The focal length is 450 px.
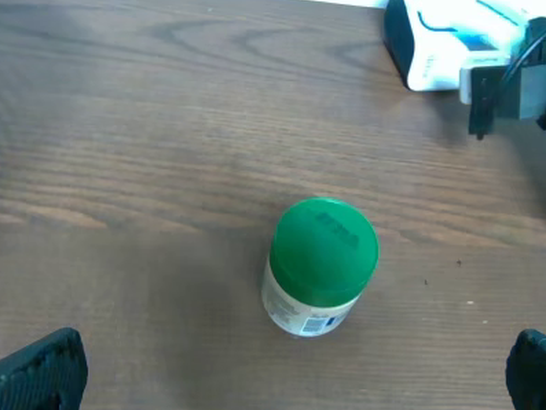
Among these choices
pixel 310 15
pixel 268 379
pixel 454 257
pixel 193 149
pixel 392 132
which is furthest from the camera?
pixel 310 15

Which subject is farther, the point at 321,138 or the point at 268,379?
the point at 321,138

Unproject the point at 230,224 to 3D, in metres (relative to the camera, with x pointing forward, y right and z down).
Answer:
(0.370, -0.035, 0.016)

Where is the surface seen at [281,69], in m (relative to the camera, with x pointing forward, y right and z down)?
(0.486, 0.009, -0.148)

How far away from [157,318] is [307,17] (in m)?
0.40

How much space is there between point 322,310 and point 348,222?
0.06 m

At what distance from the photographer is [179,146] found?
410 millimetres

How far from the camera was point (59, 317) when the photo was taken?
12.42 inches

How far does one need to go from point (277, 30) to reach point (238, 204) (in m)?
0.25

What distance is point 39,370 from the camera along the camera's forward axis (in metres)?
0.09

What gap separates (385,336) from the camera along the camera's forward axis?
1.084 feet

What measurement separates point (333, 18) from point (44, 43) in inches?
12.96

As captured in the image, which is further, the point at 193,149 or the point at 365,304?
the point at 193,149

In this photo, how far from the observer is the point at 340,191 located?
0.40 meters

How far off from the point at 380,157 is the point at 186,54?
0.771 ft

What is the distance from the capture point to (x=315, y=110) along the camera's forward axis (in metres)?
0.46

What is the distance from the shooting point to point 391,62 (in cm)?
51.3

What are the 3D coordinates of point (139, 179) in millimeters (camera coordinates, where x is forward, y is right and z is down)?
(387, -113, -22)

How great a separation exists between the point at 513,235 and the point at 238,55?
33.4cm

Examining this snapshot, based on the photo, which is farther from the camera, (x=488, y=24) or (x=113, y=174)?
(x=488, y=24)

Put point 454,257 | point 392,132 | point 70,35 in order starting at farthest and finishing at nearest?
point 70,35, point 392,132, point 454,257

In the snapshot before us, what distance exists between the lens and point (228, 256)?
35.4 centimetres

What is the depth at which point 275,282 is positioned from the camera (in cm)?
27.8
